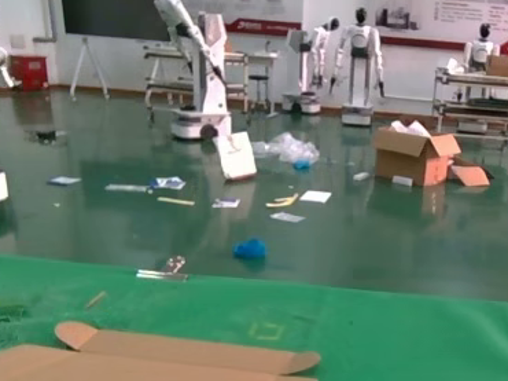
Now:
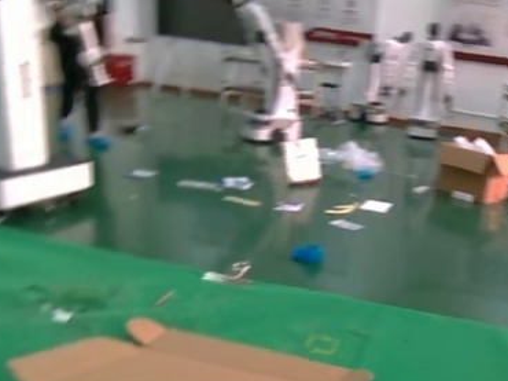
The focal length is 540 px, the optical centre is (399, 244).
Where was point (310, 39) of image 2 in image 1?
[234, 30]
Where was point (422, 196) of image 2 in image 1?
[362, 183]
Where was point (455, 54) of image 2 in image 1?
[384, 39]
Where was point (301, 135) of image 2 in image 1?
[233, 130]
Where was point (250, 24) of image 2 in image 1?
[170, 17]
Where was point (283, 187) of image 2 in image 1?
[219, 184]
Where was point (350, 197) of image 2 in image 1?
[289, 189]
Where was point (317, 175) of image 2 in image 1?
[253, 169]
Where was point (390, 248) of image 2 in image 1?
[334, 237]
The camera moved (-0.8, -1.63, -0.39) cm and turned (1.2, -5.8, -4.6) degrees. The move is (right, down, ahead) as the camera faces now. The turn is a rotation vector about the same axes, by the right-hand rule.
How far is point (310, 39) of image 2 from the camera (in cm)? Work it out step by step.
In image 1: (234, 30)
Lens distortion: small
With the camera's turn undone = (234, 30) rotated by (-1.2, 5.8, 4.6) degrees = (310, 38)
Shift in y = 38 - 39 = -1 px, too small to triangulate
Depth by eye ~ 646.9 cm
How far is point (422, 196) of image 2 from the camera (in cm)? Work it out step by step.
In image 1: (362, 183)
Lens distortion: small
With the camera's turn undone = (362, 183) rotated by (-1.2, 5.8, 4.6) degrees = (421, 194)
Shift in y = 194 - 196 = -2 px, too small to triangulate
Depth by eye ~ 433.8 cm
